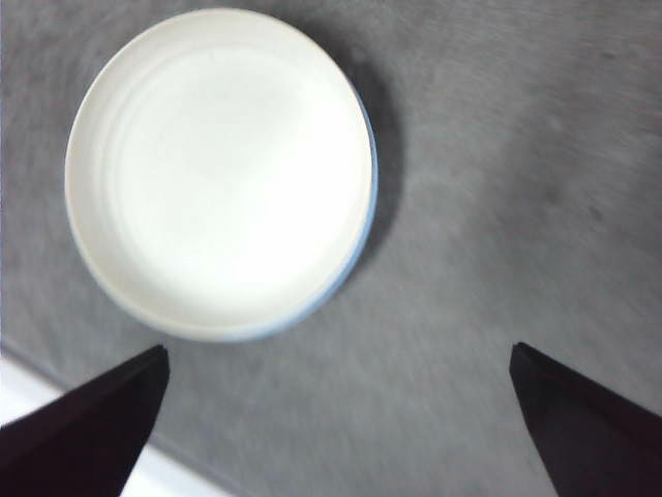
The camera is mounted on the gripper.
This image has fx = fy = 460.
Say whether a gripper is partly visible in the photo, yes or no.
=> Yes, it is.
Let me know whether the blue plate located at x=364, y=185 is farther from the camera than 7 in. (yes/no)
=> yes
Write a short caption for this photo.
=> A round dish rests on a dark grey surface, with two dark gripper fingers at the bottom edge.
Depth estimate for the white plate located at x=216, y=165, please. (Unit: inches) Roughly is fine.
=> 12 in
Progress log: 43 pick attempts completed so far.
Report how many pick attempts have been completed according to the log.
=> The log says 43 pick attempts have been completed.
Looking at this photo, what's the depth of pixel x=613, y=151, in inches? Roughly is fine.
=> 10 in
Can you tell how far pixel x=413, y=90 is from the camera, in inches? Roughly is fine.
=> 11 in
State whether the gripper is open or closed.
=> The gripper is open, with its fingers spread apart.
